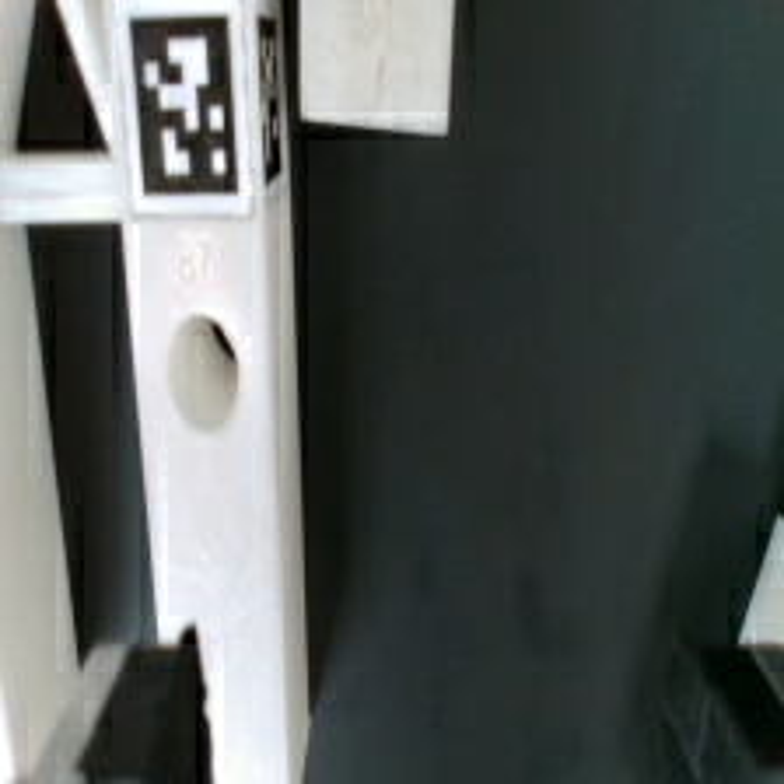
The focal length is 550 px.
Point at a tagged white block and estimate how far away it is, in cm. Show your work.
Location: (365, 64)
Edges: (302, 68), (449, 68)
Size in the image = 449 − 302 = 147 px
Actual size ≈ 3.0 cm
Distance = focal length × actual size / size in the image = 550 × 3.0 / 147 = 11.2 cm
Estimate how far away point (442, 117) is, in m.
0.114
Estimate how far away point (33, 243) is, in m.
0.147
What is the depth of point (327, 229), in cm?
14.9
